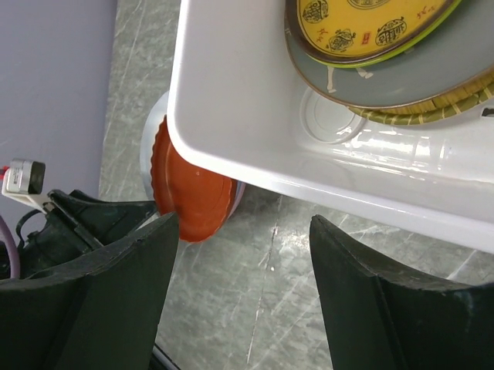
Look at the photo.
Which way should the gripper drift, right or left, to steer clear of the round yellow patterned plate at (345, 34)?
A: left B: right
A
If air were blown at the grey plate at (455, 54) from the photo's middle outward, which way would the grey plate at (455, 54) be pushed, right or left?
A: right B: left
A
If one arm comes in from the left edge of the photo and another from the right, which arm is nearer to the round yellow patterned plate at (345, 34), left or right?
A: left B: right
B
